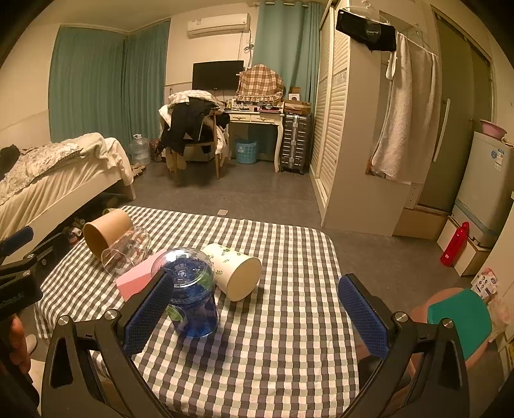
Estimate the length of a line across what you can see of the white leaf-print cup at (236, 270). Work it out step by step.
Real size ≈ 9.3 cm
Opposite edges: (213, 243), (253, 290)
Apparent size = √((253 - 213)² + (290 - 243)²) = 62 px
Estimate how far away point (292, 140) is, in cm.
207.6
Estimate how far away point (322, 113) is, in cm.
175.9
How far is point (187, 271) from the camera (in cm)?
18.2
